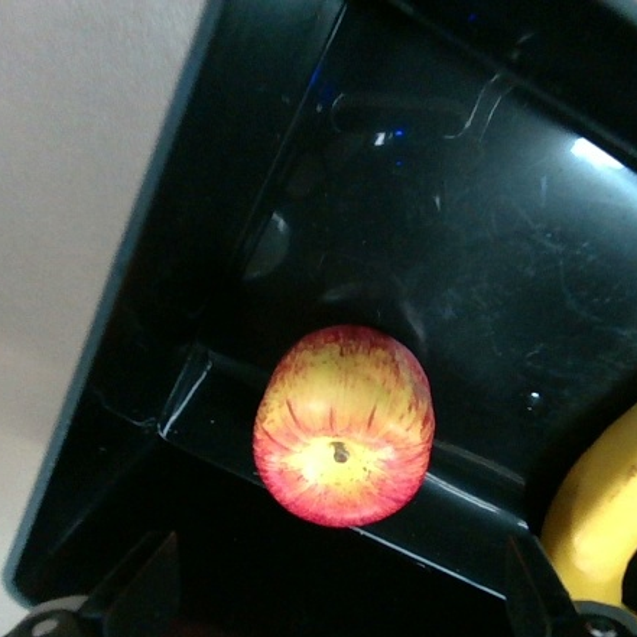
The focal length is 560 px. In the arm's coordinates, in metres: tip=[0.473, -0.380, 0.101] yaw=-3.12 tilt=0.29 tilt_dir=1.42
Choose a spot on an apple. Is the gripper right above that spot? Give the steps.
Apple: pixel (345, 412)
Going straight down, the gripper lands at: (354, 480)
Error right in the image ≈ -0.001 m
Error up in the image ≈ 0.028 m
Image right, in the arm's axes = (cos(yaw), sin(yaw)) = (cos(-3.12), sin(-3.12)) = (-1.000, -0.022)
Image up, in the arm's axes = (-sin(yaw), cos(yaw)) = (0.022, -1.000)
Move = error right * image right + error up * image up = -0.001 * (-1.000, -0.022) + 0.028 * (0.022, -1.000) = (0.002, -0.028) m
Target = tip + move = (0.473, -0.380) + (0.002, -0.028) = (0.475, -0.408) m
Distance to move = sqrt(0.002^2 + (-0.028)^2) = 0.028 m
Lined up (within 0.02 m)? 0.028 >= 0.02, so no
